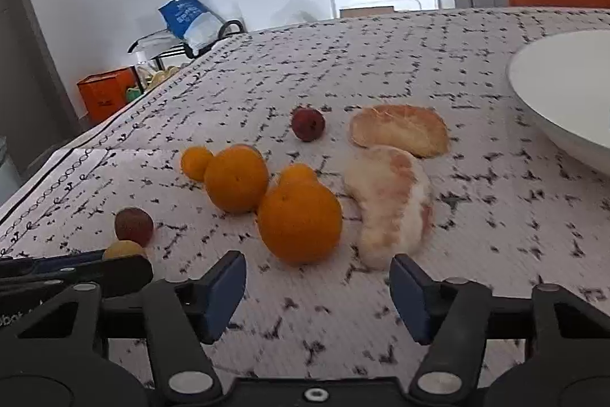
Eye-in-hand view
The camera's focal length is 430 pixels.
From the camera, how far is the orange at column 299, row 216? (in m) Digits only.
0.195
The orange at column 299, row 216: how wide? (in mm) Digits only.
41
